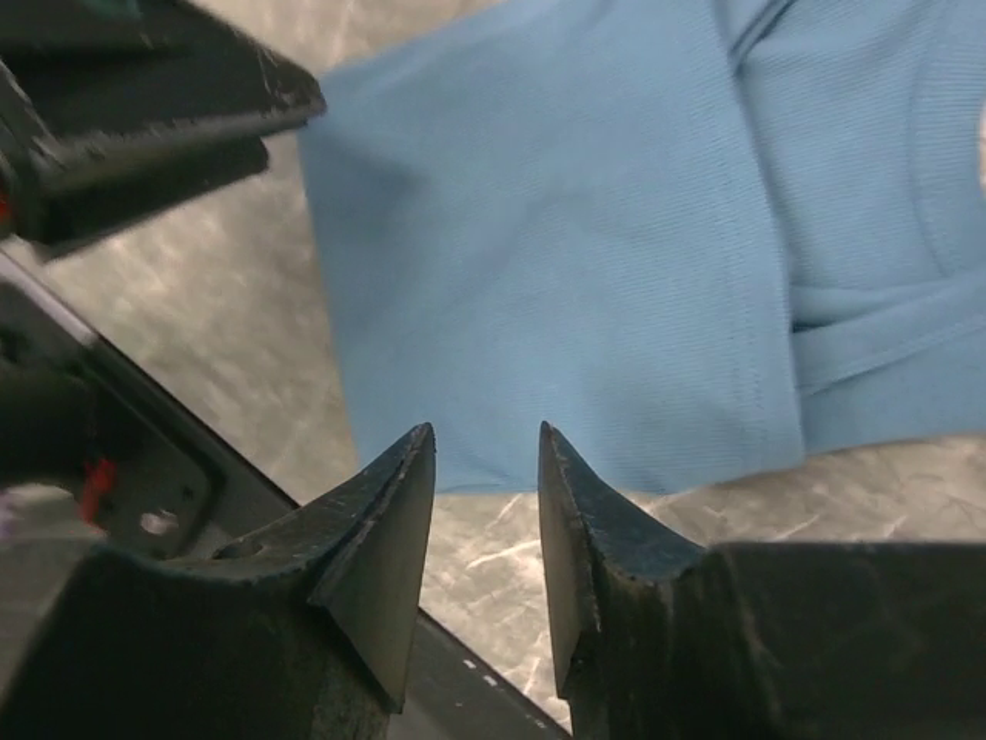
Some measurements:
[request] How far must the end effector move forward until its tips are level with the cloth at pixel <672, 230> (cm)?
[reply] 8.9 cm
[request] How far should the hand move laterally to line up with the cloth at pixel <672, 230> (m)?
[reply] right 0.063 m
